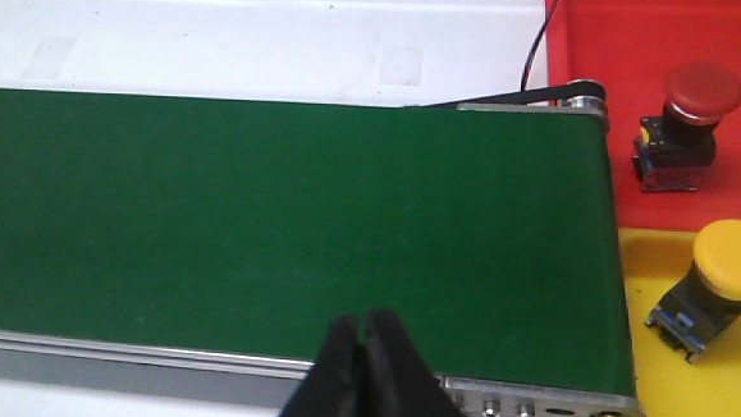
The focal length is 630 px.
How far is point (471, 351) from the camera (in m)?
0.266
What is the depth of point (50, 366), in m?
0.355
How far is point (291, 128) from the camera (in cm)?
34.6
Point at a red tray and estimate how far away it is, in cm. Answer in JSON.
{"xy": [648, 7], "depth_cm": 47.8}
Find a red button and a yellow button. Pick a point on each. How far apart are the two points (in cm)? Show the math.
Red button: pixel (701, 87), depth ≈ 32.9 cm
Yellow button: pixel (733, 247), depth ≈ 27.5 cm
Gap across the image ≈ 7.9 cm
Depth gap = 32.9 - 27.5 = 5.4 cm
Total distance = √(gap across the image² + depth gap²) = √(7.9² + 5.4²) = 9.6 cm
